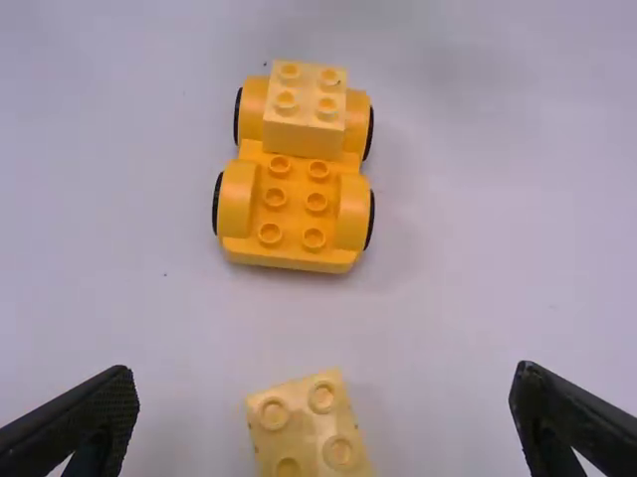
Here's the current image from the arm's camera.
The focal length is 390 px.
> Compute the depth of pixel (135, 144) in camera coordinates.
~18.2 centimeters.
> So how far is pixel (324, 42) from the loose yellow block near (307, 428)?
~21.0 centimeters.
> depth of pixel (324, 42)
~23.2 centimeters.
> Which of the loose yellow block near (307, 428) and pixel (128, 343) is at the greater distance from the camera?
Pixel (128, 343).
> From where this photo was taken, how far away is pixel (22, 300)?
~14.4 centimeters.
> Estimate depth: pixel (111, 377).
~8.6 centimeters.
> Please report the distance between the lens and pixel (521, 75).
~24.0 centimeters.
> What's the as-the-crow-flies distance from pixel (521, 75) to pixel (22, 300)?
~28.4 centimeters.
